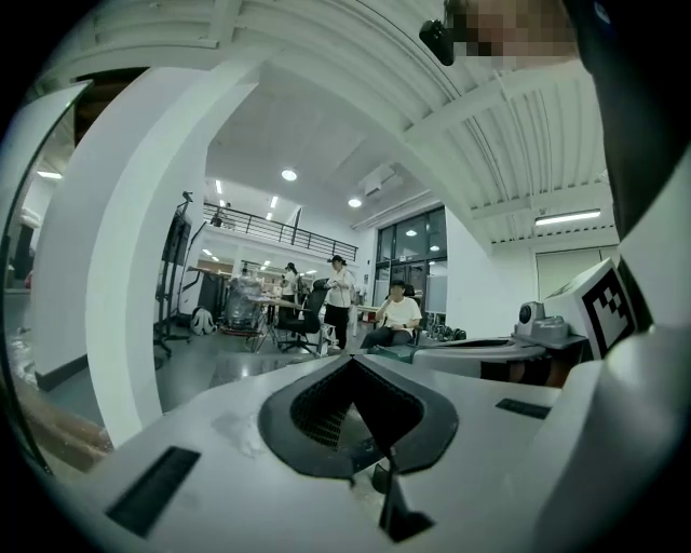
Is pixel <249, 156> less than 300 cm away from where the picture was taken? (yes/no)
No
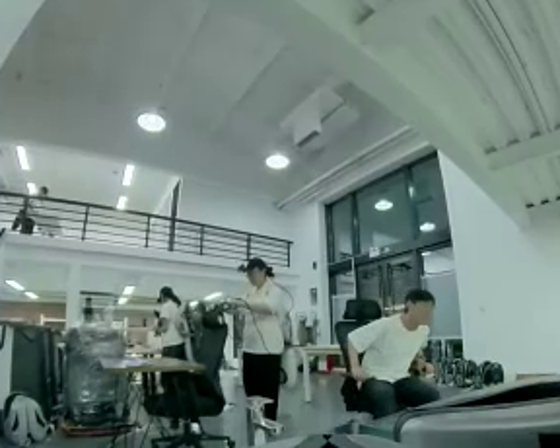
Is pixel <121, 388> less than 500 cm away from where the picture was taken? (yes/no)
Yes
